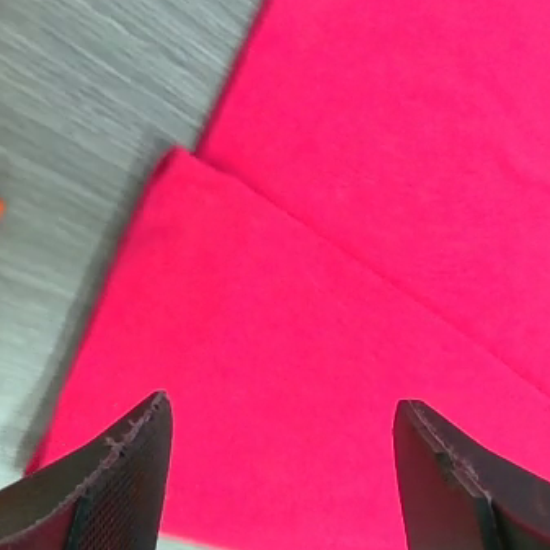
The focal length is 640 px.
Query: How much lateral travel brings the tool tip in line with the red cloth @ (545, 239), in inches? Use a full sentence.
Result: The lateral offset of the red cloth @ (545, 239) from the gripper fingertips is 4.9 in to the right.
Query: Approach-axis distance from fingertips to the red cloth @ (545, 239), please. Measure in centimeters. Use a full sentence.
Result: Moving straight along its axis, the tool tip reaches the level of the red cloth @ (545, 239) after 15.1 cm.
